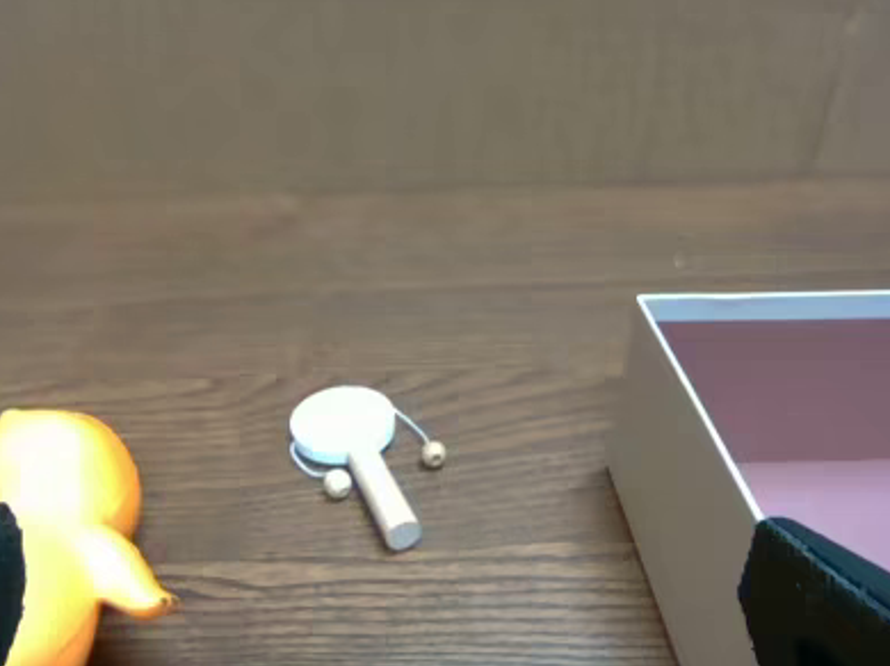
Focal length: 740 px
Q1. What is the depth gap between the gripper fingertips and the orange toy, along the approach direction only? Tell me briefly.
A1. The orange toy: 137mm.

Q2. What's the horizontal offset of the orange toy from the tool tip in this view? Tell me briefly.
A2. Approximately 122mm left.

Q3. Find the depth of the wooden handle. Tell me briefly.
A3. Approximately 301mm.

